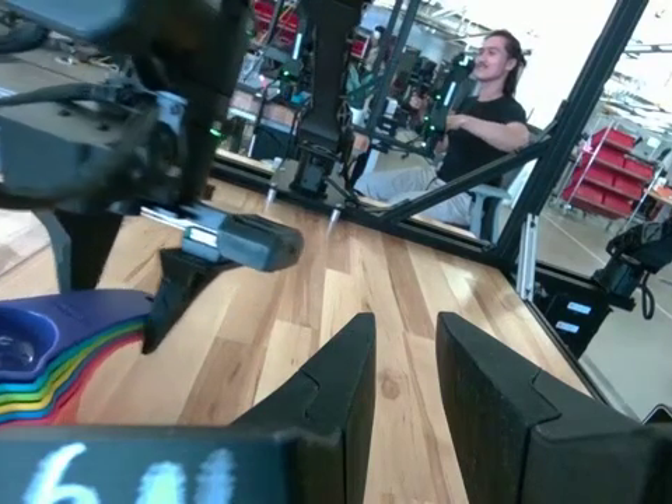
In the real scene, the spot at 272,181 and the spot at 629,350 are separated by 3086 millimetres, point to point.
The picture puts the spot at 434,224 at a depth of 834 millimetres.
Straight-line distance, the spot at 434,224 to the spot at 275,377: 549 millimetres.
The range from the camera to the spot at 279,262 is 237 millimetres.
Seen from the camera, the spot at 303,175 lies at a depth of 746 millimetres.
In this image, the depth of the spot at 629,350 is roughly 2897 millimetres.
Weighing the spot at 272,181 against the spot at 238,293 for camera distance, the nearer is the spot at 238,293.
